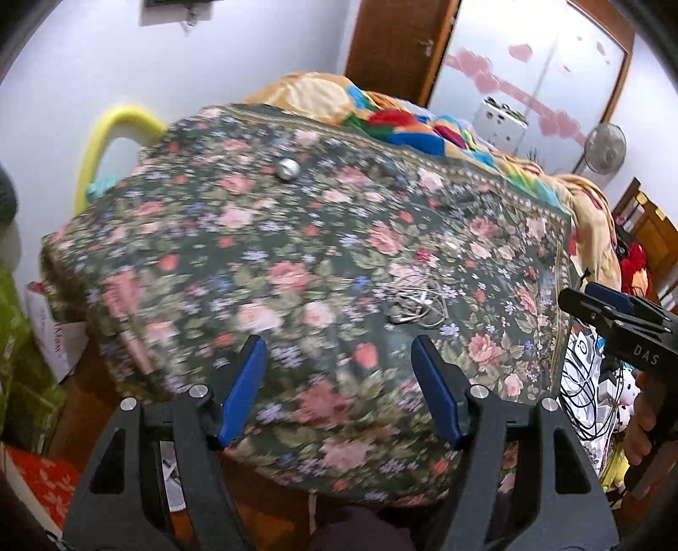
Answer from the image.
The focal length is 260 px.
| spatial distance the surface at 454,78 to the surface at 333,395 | 2147 millimeters |
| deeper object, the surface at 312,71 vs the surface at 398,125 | the surface at 312,71 |
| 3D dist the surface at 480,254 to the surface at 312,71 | 2278 millimeters |
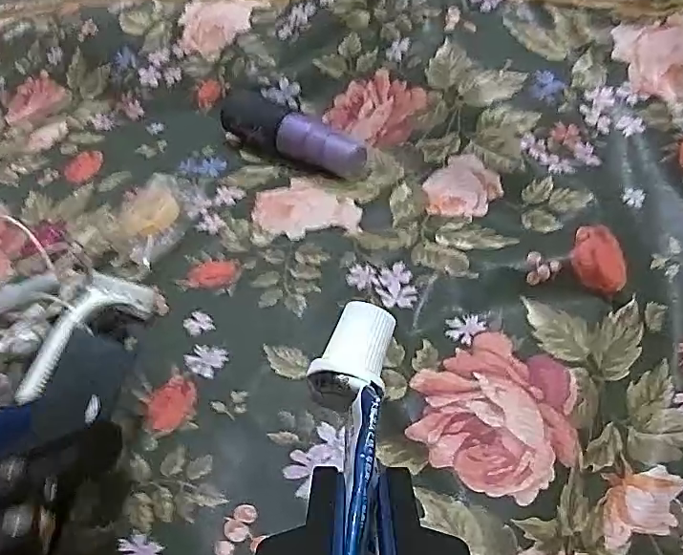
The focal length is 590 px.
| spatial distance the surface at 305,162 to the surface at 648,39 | 183 millimeters |
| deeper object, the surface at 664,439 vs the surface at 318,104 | the surface at 318,104 |
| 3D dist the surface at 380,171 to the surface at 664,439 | 166 millimeters |
